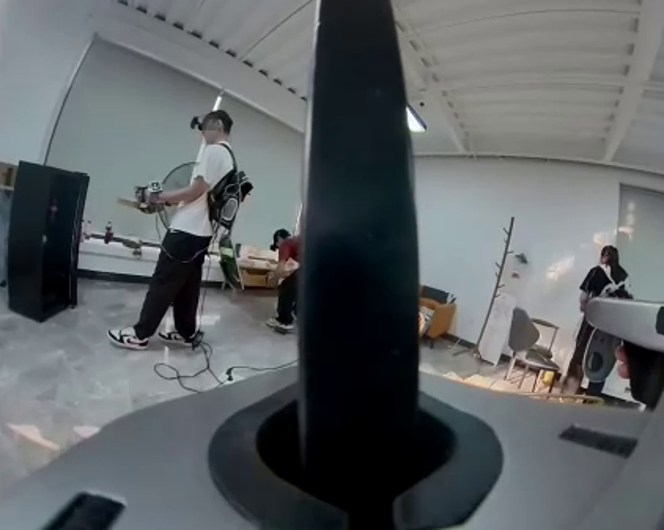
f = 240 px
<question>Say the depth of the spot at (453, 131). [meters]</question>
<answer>2.508 m</answer>
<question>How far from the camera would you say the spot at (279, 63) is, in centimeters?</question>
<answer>231.0 cm</answer>
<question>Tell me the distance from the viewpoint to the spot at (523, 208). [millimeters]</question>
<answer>2505 mm</answer>
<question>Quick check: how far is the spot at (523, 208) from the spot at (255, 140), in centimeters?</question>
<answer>382.3 cm</answer>
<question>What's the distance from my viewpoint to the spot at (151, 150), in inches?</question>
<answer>89.5 in</answer>
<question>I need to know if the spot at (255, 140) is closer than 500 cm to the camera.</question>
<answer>Yep</answer>
